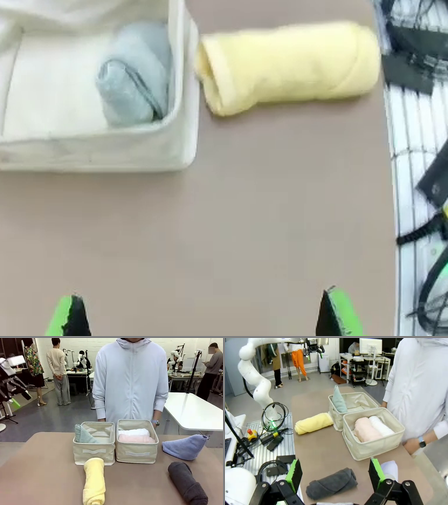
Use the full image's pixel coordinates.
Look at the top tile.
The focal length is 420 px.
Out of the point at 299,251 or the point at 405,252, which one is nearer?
the point at 299,251

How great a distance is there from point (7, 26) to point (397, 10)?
2.305 ft

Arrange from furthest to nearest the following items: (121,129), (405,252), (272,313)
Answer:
(405,252)
(272,313)
(121,129)

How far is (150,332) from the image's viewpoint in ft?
1.577

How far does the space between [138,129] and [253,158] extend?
183mm

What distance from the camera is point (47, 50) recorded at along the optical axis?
56.3cm

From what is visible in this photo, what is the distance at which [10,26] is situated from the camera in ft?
1.709

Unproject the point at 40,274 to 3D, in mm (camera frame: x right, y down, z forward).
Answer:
(-234, 135, 494)

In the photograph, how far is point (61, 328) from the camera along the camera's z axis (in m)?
0.114

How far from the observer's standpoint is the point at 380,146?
54.6 centimetres

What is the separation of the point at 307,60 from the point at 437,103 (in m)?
0.379

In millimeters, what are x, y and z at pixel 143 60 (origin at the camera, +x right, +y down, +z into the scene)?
(-79, -108, 409)

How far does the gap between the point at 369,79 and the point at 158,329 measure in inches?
16.07

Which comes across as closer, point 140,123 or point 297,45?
point 140,123

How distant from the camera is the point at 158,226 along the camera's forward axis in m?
0.514

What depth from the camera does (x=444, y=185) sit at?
0.670m

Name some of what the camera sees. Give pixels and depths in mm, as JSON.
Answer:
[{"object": "yellow roll", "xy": [293, 64], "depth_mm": 495}]

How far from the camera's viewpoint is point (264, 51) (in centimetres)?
49.3
